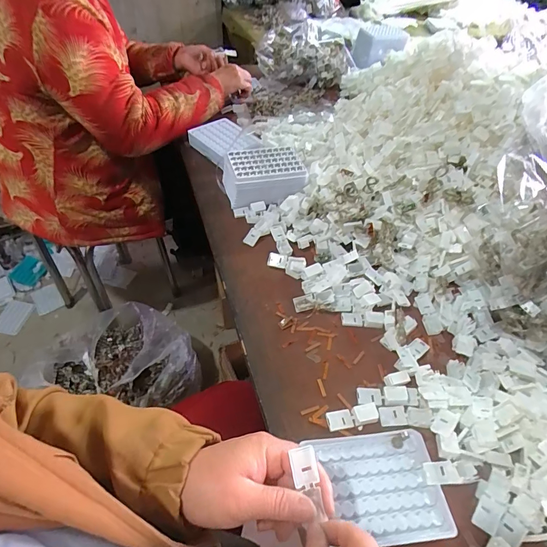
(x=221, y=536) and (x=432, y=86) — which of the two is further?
(x=432, y=86)

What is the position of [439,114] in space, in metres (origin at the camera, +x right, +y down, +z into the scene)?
(0.319, -0.304, 0.698)

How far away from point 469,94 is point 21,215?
103.6 cm

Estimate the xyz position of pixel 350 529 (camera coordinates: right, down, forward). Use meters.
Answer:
(0.051, 0.170, 0.241)

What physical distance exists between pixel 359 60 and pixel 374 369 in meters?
1.174

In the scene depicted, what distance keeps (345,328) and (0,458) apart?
0.375m

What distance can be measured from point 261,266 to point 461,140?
0.444 metres

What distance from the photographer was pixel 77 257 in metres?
1.086

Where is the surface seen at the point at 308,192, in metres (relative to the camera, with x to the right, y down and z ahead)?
(0.062, -0.141, 0.636)

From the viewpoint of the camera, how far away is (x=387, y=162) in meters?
0.685

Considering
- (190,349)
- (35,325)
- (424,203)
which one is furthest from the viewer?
(35,325)

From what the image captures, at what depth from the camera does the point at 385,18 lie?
1.560 metres

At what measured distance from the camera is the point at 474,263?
0.531 metres

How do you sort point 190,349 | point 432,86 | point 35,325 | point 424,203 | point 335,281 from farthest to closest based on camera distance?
point 35,325 → point 190,349 → point 432,86 → point 424,203 → point 335,281

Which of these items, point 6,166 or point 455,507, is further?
point 6,166

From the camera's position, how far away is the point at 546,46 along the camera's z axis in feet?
3.516

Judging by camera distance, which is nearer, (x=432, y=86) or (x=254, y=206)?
(x=254, y=206)

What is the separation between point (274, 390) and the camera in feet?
1.371

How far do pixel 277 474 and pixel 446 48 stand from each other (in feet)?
2.896

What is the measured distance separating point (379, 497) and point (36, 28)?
88.2 centimetres

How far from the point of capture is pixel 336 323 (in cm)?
48.3

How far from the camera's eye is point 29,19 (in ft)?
2.085

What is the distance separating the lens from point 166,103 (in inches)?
29.00
